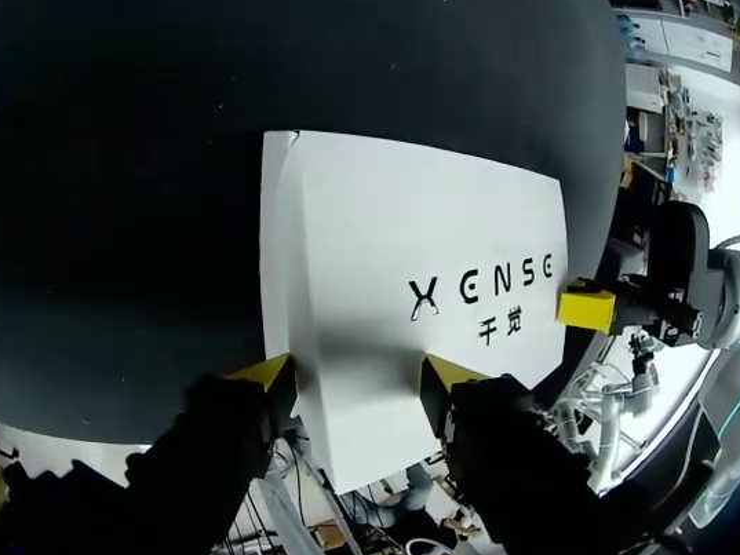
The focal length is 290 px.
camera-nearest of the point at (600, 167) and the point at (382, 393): point at (382, 393)
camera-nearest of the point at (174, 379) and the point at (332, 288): point at (332, 288)
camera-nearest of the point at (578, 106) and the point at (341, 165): point at (341, 165)
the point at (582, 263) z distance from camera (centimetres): 40.4
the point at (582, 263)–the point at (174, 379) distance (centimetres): 55.5
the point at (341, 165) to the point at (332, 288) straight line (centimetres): 4.5
